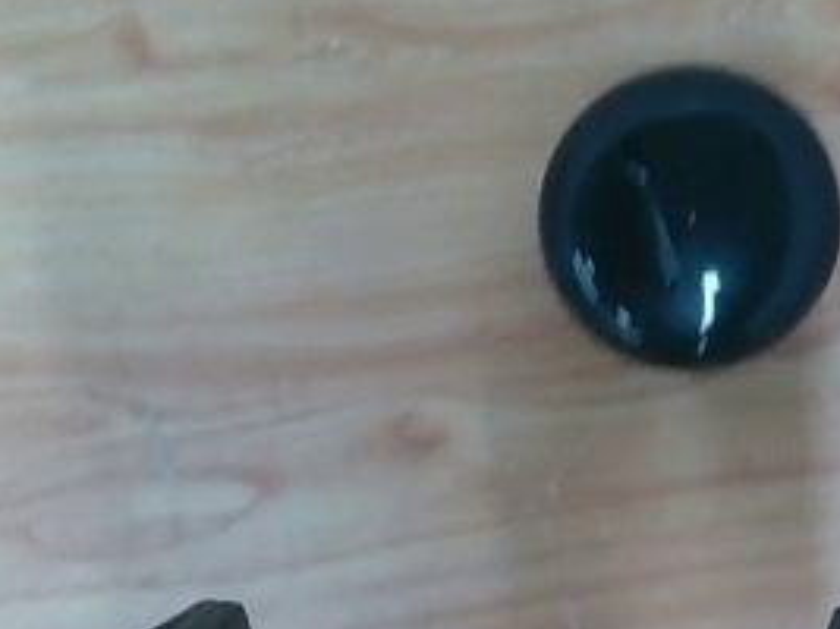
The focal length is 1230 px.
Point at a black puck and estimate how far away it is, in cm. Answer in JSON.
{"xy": [690, 202], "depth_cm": 19.4}
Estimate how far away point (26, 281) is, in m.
0.217
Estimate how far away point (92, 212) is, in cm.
21.5
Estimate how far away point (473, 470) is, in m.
0.220
